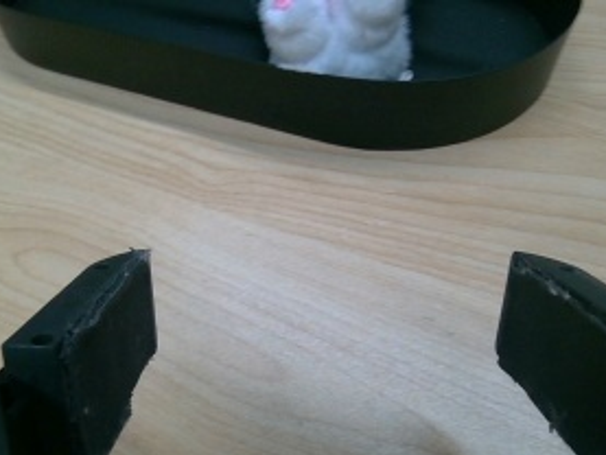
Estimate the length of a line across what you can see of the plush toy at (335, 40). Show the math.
Actual size ≈ 5.8 cm
Edges: (267, 40), (408, 40)
Apparent size = 408 − 267 = 141 px
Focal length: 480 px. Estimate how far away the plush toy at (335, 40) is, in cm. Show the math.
Distance = focal length × actual size / apparent size = 480 × 5.8 / 141 = 19.7 cm
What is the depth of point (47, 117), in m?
0.21
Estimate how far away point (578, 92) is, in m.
0.20
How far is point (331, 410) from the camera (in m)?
0.12
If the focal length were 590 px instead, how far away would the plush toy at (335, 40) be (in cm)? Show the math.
Distance = focal length × actual size / apparent size = 590 × 5.8 / 141 = 24.3 cm
